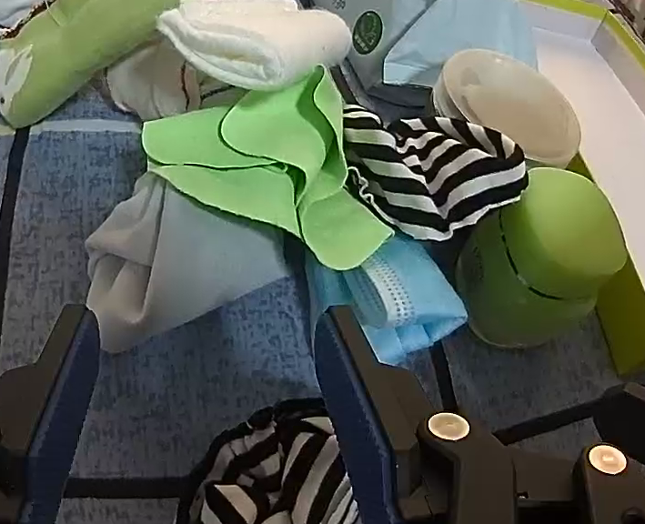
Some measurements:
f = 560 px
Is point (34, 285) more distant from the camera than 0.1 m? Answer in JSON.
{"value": true}
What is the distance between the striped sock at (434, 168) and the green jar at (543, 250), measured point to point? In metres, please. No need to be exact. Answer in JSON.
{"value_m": 0.05}
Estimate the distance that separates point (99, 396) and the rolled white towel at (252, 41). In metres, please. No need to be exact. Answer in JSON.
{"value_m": 0.13}
